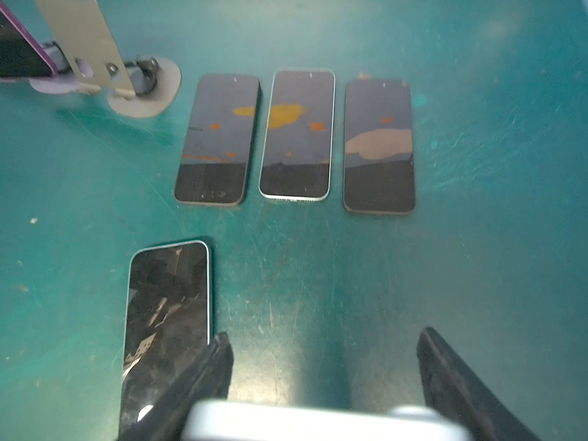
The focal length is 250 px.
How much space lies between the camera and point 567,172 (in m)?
0.219

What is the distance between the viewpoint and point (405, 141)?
0.245m

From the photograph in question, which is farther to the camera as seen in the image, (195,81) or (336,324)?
(195,81)

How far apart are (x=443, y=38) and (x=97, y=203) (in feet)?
1.413

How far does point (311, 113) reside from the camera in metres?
0.266

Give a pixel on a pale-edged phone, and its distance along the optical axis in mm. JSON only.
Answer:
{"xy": [168, 323], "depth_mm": 231}

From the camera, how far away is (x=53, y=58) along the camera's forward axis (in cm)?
28.2

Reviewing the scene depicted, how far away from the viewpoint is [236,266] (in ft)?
0.790

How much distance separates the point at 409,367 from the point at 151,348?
0.703ft

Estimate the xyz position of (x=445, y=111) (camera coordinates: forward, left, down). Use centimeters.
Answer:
(25.2, -17.0, -11.4)

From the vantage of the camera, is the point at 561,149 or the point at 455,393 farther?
the point at 561,149

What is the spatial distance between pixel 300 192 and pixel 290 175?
0.068 ft

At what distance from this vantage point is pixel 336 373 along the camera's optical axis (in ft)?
0.682

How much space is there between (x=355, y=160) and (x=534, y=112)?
0.208 metres

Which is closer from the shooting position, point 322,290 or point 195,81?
point 322,290

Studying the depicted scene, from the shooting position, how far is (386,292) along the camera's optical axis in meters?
0.217

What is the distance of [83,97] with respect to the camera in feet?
1.020

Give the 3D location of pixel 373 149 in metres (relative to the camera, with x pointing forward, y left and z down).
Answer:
(0.247, -0.085, -0.071)
